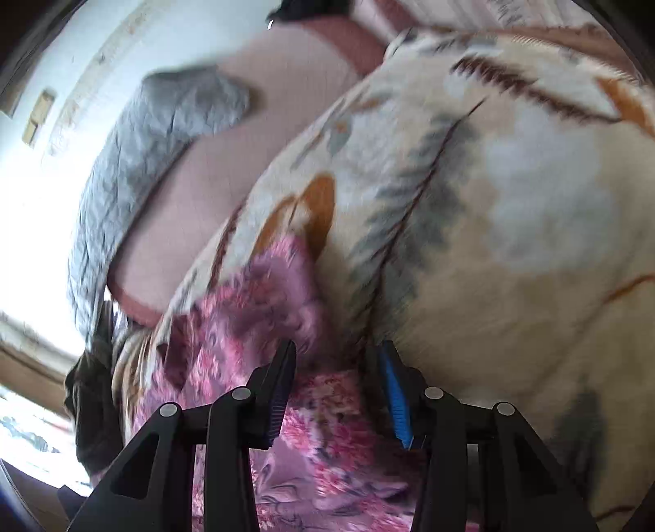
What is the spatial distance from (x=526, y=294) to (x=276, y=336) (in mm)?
132

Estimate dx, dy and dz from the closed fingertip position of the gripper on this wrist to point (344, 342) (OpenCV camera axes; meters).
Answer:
(0.007, -0.002, 0.008)

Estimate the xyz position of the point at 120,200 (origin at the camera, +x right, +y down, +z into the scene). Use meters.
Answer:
(-0.316, -0.119, 0.268)

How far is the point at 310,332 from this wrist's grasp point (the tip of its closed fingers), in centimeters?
1.5

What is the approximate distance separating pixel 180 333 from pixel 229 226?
0.551 feet

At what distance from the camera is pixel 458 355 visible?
0.314 feet

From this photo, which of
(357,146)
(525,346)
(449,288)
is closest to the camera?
(525,346)

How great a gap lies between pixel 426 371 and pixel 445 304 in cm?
3.2

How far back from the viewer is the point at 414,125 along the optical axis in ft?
0.56

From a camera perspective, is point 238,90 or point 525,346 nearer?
point 525,346

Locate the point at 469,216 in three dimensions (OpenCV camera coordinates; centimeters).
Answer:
(7.2, -3.3, 11.6)

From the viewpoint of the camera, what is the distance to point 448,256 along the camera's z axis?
0.12 metres

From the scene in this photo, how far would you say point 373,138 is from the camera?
0.20 metres

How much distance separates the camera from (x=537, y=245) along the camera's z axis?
85 mm

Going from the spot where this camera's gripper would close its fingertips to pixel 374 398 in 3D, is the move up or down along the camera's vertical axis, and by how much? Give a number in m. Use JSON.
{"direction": "down", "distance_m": 0.022}

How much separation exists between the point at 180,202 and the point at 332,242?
12.41 inches

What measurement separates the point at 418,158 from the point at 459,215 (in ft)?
0.20

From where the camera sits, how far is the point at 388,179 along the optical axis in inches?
6.55

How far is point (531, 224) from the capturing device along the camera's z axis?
0.09m

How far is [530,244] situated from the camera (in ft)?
0.29

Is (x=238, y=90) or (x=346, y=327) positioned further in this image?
(x=238, y=90)

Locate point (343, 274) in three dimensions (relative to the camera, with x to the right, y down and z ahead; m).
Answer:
(0.008, -0.003, 0.158)

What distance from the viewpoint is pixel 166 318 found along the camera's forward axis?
37.1 cm

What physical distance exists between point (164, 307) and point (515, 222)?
0.56 m

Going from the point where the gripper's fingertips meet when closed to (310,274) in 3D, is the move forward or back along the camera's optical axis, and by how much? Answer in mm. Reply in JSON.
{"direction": "forward", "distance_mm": 31}

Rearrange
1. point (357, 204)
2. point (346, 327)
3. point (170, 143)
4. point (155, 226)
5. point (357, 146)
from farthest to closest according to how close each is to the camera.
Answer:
1. point (155, 226)
2. point (170, 143)
3. point (357, 146)
4. point (357, 204)
5. point (346, 327)

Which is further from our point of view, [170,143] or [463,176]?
[170,143]
